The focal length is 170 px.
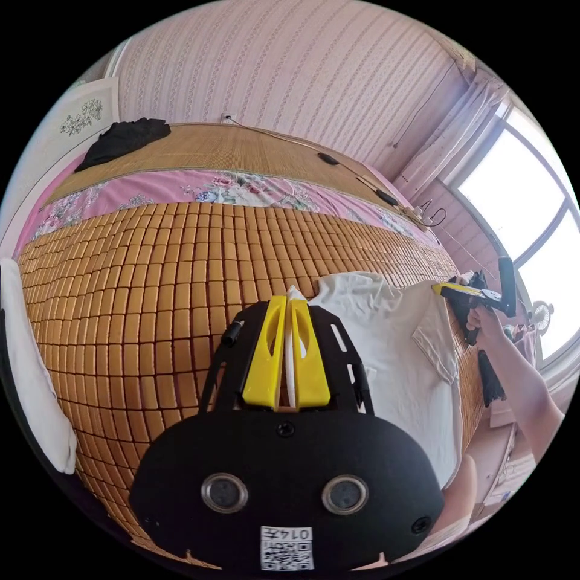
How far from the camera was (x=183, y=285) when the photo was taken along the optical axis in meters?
0.22

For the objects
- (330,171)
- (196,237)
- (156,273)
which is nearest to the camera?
(156,273)

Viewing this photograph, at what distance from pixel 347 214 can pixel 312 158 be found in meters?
0.55

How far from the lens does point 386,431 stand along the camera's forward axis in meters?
0.04

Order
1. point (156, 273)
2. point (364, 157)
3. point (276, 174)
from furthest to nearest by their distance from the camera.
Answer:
point (364, 157)
point (276, 174)
point (156, 273)

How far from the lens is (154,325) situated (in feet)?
0.59

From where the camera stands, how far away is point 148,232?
23.5cm

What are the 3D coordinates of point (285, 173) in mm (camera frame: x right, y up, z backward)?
(-24, 449, -533)

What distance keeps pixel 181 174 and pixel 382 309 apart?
63.9 cm

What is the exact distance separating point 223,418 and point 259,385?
21mm

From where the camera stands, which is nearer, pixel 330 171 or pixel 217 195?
pixel 217 195

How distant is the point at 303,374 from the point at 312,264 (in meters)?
0.28

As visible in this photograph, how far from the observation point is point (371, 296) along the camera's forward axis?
0.33 metres

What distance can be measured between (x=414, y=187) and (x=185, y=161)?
1939mm

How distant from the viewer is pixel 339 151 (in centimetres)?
118.9

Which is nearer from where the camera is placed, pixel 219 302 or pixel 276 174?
pixel 219 302

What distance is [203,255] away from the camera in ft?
0.85

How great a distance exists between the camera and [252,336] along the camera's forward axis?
0.281 feet

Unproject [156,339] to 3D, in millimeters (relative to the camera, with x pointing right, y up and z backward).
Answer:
(-175, -57, -175)

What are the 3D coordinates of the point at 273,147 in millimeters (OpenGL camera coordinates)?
(-97, 767, -682)

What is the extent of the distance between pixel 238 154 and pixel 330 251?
56.0cm

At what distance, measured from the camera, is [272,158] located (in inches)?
22.85

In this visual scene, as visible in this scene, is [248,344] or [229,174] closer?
[248,344]
